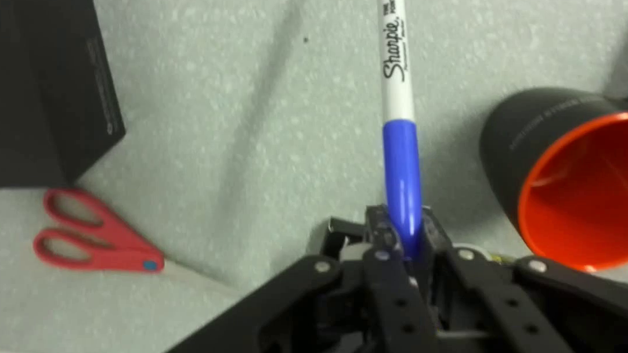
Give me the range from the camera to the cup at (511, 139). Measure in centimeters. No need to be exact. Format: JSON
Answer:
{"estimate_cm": 23}
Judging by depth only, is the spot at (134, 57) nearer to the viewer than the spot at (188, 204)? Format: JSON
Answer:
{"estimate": true}
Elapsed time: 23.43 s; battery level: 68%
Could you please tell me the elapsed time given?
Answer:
23.43 s
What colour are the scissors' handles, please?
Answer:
Red
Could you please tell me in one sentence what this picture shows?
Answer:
A black gripper is holding a Sharpie marker above a light grey speckled surface, with a pair of scissors, a mug and a black box-like object around it.
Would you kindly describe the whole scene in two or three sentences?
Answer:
The view looks down on a pale, speckled surface, with a black gripper at the bottom holding a white and blue Sharpie marker. Red-handled scissors and a black box-like object are on the left. On the right, a dark mug with a bright orange-red interior lies on its side.
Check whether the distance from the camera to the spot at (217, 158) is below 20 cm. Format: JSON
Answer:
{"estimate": false}
